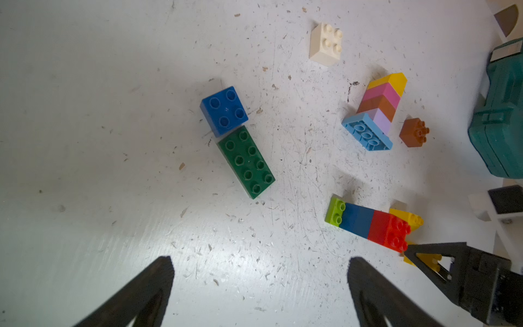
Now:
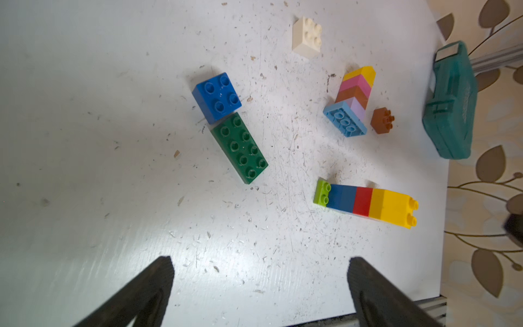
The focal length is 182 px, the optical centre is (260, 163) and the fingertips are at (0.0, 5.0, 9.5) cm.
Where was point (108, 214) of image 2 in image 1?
[115, 221]
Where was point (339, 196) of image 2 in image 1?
[354, 218]
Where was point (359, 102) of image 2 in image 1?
[384, 113]
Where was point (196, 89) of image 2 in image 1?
[202, 104]
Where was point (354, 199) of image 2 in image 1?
[370, 223]
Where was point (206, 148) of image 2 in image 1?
[212, 161]
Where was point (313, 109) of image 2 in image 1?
[330, 121]
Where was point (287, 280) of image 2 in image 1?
[291, 301]
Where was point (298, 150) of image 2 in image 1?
[310, 164]
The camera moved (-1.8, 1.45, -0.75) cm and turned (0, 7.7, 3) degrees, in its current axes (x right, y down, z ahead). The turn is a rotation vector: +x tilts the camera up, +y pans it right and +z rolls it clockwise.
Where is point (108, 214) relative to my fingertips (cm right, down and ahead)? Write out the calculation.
In image 1: (115, 221)
Lens distortion: small
With the camera's turn undone = (115, 221) rotated by (0, -7.7, -3) degrees = (74, 238)
Parallax in x = 74 - 108 = -34 px
Pixels from centre = 74 - 260 = -186 px
Depth = (focal length * move right - pixels from centre * move ahead) / parallax = (182 * (-1.8) - (-186) * (-0.75)) / (-34) = (-327.6 - 139.5) / (-34) = -467.1 / (-34) = 13.7 cm
Right of the camera ~ -11.5 cm
Down from the camera ~ 3.6 cm
Offset = (right, down, depth) - fingertips = (-11.5, 3.6, 13.7) - (0.0, 5.0, 9.5) = (-11.5, -1.4, 4.2) cm
Between the fingers? no
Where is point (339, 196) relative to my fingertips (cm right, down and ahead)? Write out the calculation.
In image 1: (354, 218)
Lens distortion: small, but non-square pixels can throw off triangulation
Estimated depth ~ 23.7 cm
Right of the camera ~ 10.3 cm
Down from the camera ~ 4.1 cm
Offset = (right, down, depth) - fingertips = (10.3, 4.1, 23.7) - (0.0, 5.0, 9.5) = (10.3, -0.9, 14.2) cm
Between the fingers? no
